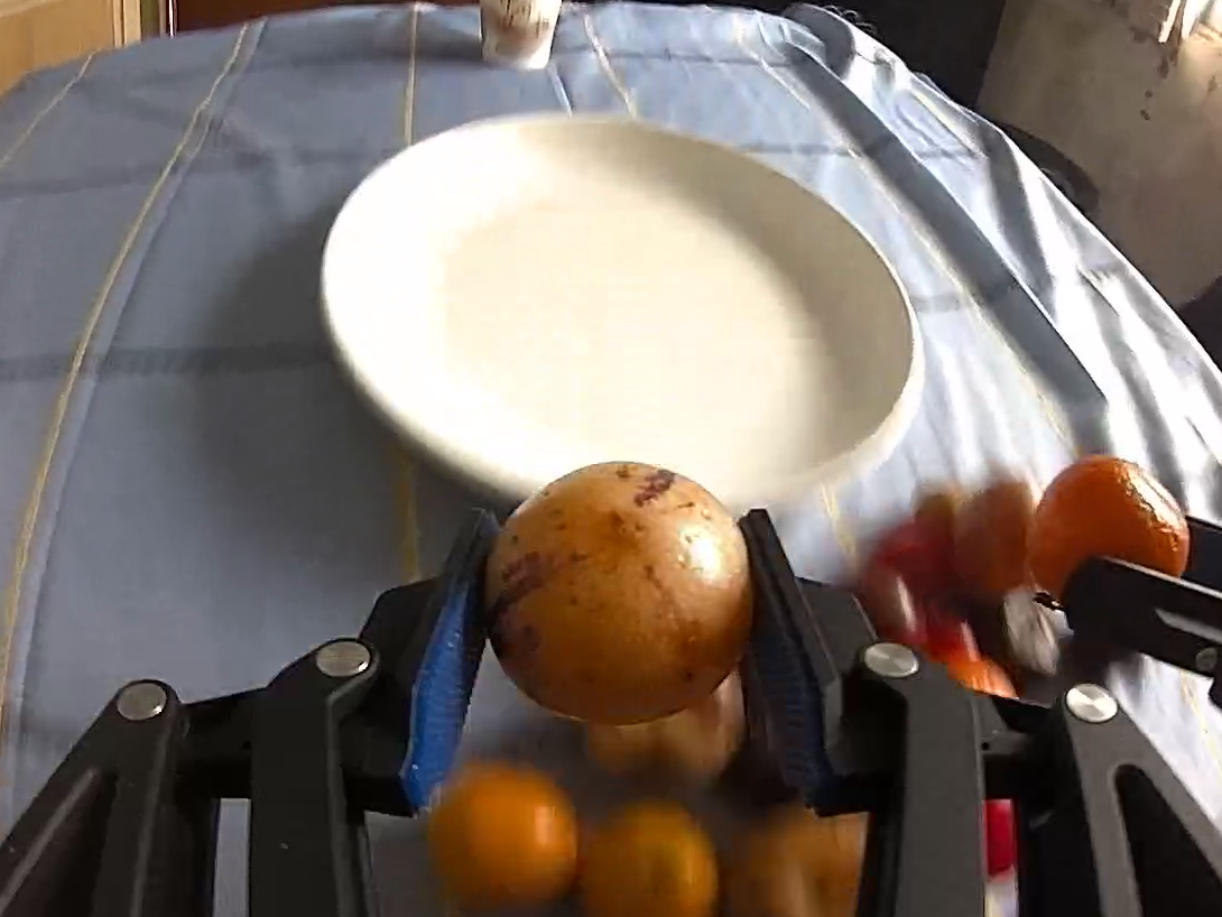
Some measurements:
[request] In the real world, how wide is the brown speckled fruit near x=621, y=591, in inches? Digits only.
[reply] 1.7
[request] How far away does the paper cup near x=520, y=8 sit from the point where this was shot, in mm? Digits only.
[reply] 465
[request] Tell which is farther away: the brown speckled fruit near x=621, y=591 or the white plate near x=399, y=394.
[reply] white plate
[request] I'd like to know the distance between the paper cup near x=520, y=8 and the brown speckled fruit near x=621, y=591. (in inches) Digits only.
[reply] 18.9
